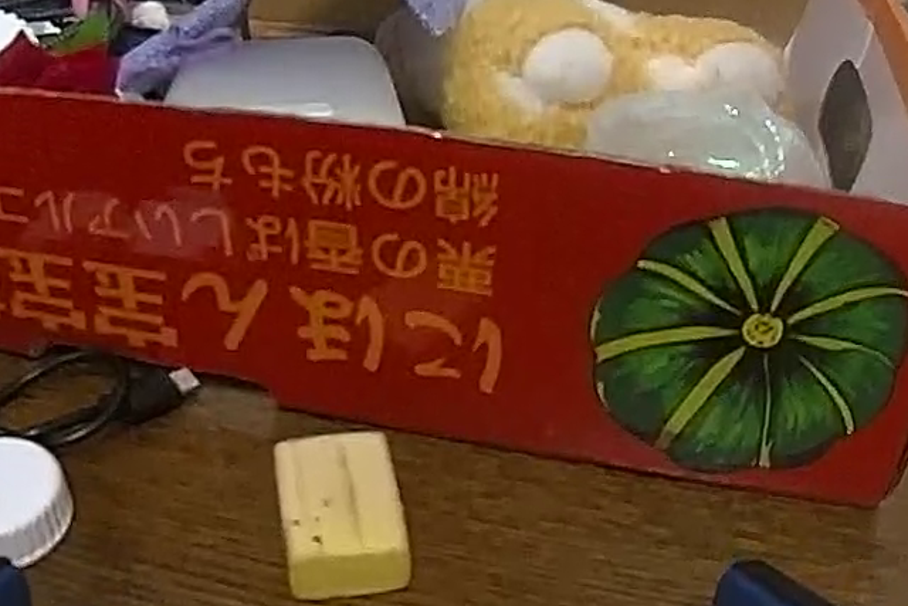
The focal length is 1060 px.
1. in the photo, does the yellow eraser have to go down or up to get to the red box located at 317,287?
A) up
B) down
A
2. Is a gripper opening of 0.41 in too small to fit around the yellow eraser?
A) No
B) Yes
B
